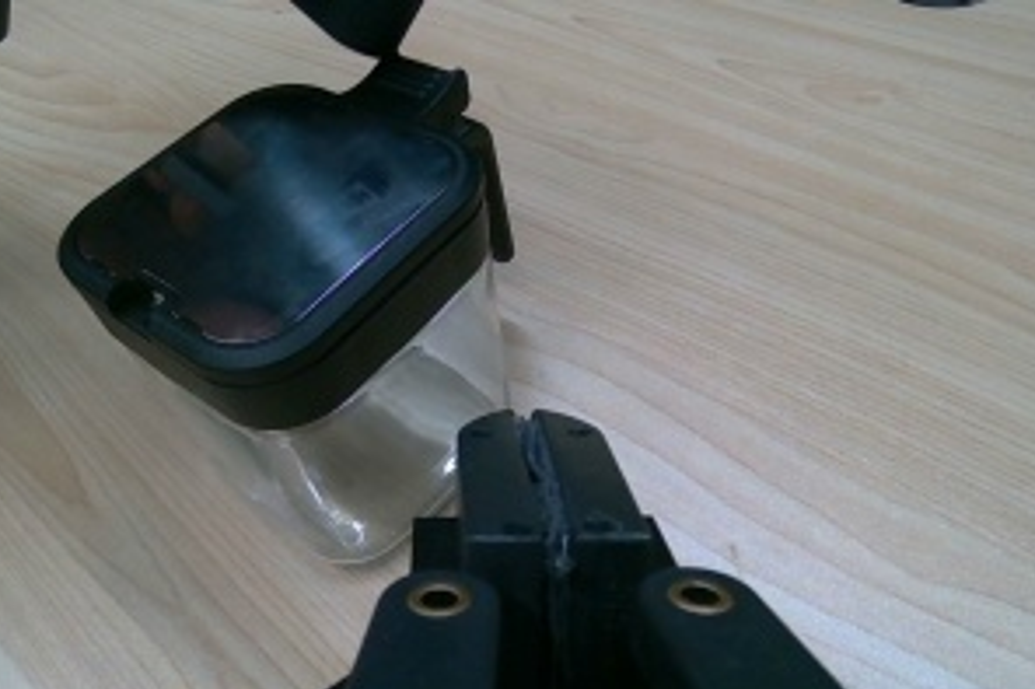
For the black lid at pixel (257, 246), the width is 0.07m.
